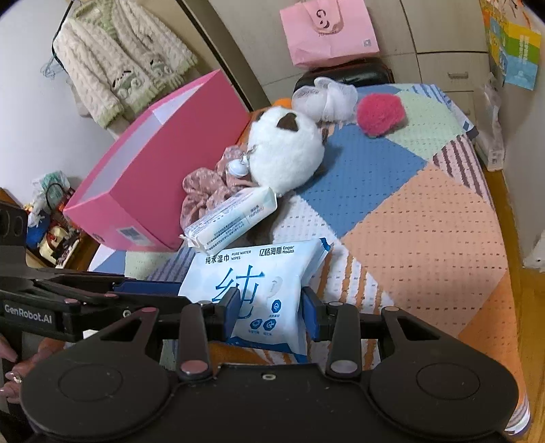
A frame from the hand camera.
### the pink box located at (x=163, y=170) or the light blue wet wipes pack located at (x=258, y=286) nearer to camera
light blue wet wipes pack

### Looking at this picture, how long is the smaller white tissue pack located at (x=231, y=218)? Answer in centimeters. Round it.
8

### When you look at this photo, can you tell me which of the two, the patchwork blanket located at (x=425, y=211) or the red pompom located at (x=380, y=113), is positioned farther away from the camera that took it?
red pompom

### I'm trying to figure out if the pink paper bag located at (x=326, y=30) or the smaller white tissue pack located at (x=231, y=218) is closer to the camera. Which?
smaller white tissue pack

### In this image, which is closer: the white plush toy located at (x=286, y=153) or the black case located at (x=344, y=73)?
white plush toy

